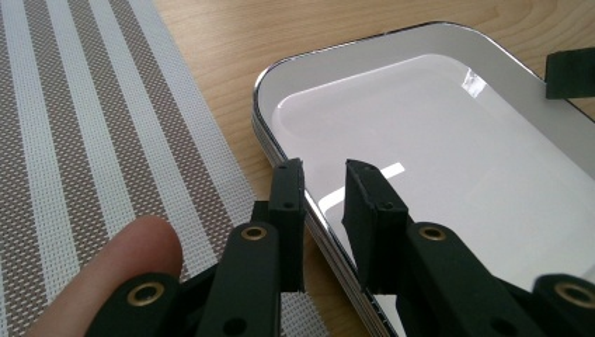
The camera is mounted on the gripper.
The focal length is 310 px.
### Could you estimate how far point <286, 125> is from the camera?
151 mm.

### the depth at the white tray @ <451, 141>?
166 mm.

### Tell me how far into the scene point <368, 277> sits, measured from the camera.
73 mm.

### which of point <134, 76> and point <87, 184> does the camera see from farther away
Point <134, 76>.

